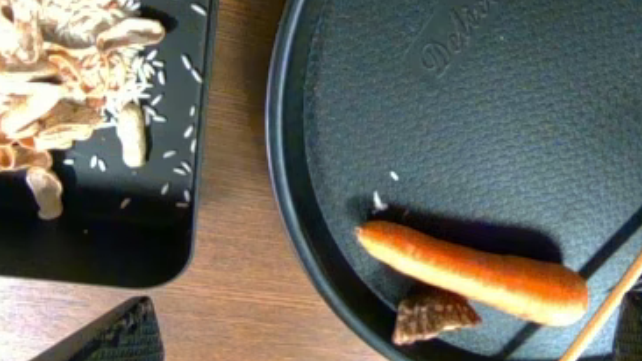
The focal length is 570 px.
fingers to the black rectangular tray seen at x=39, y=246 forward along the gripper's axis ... 5 inches
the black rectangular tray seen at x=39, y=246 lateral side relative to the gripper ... left
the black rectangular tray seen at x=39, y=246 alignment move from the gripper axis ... left by 6 inches, down by 4 inches
